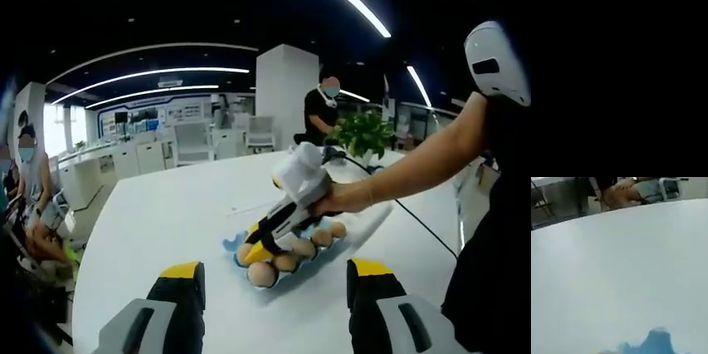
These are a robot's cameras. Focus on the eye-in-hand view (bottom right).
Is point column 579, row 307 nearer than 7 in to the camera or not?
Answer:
No
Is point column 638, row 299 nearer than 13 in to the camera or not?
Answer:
Yes
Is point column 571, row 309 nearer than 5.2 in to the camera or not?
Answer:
No
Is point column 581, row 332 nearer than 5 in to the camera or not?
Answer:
No
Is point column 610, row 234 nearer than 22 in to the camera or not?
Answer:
Yes
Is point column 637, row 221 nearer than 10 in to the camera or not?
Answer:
No
